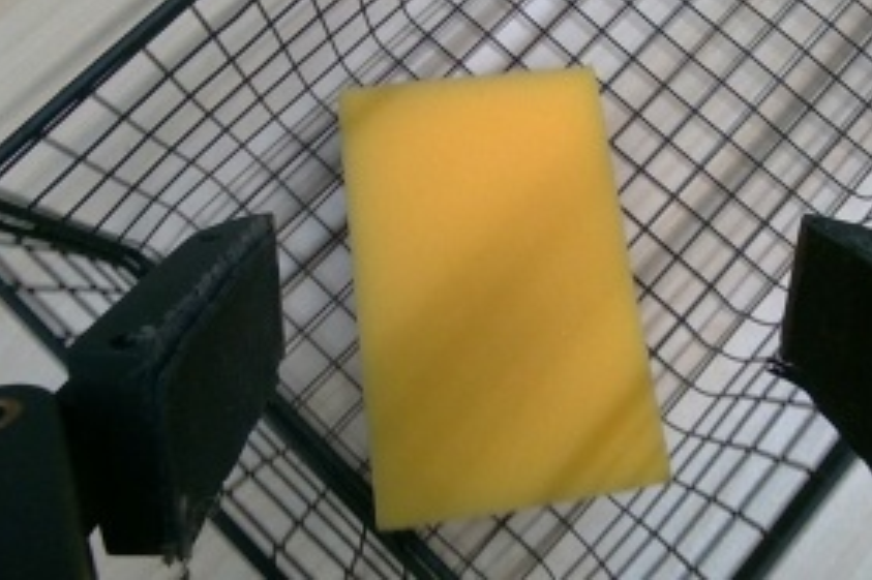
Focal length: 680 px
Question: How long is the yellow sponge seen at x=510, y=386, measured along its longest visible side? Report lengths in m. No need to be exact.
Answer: 0.10

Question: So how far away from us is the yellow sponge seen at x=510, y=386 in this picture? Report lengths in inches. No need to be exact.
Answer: 6

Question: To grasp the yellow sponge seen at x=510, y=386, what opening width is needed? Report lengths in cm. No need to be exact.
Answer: 7

